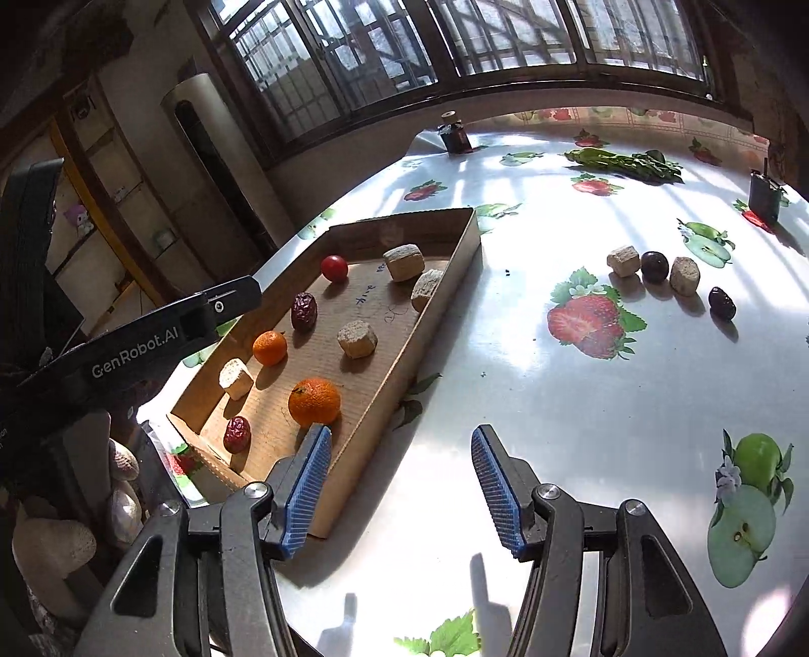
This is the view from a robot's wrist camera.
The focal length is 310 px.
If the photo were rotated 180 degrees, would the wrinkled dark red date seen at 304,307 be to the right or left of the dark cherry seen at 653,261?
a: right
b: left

a

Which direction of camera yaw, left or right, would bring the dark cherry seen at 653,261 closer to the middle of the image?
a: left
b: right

b

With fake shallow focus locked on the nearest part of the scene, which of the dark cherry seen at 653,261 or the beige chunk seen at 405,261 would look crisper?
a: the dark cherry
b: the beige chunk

a

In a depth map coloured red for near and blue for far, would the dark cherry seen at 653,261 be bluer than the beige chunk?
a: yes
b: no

b

